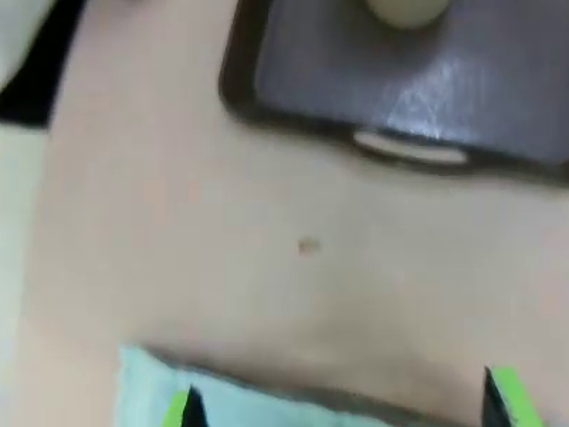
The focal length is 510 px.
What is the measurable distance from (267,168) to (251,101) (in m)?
0.050

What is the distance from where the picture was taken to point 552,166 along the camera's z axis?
331mm

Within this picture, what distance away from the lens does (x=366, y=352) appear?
0.355 m

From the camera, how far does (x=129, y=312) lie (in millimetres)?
387

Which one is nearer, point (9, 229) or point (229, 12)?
point (229, 12)

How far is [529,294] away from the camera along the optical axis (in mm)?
337

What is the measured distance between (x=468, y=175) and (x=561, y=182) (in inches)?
2.69

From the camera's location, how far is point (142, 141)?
0.391 m

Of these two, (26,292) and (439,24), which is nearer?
(439,24)

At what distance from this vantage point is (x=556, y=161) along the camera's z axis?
0.332 m

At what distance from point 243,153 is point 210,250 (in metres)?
0.075

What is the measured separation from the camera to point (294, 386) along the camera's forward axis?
362 mm

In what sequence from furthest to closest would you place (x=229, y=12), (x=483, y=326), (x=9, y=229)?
1. (x=9, y=229)
2. (x=229, y=12)
3. (x=483, y=326)

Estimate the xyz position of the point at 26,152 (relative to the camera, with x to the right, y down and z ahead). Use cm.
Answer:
(-74.4, -17.8, 134.5)

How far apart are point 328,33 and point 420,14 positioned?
7.3 centimetres

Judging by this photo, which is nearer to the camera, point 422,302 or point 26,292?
point 422,302

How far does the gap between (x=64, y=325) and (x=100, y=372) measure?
0.049 meters

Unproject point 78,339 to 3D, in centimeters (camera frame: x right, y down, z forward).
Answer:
(-17.2, 10.3, 39.4)

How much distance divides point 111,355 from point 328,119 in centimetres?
25.1

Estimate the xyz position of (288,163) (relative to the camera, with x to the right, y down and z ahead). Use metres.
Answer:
(0.003, -0.036, 0.372)

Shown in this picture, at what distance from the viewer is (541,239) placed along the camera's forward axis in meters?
0.338

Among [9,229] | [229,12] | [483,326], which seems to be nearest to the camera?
[483,326]

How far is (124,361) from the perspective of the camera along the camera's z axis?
0.385 m
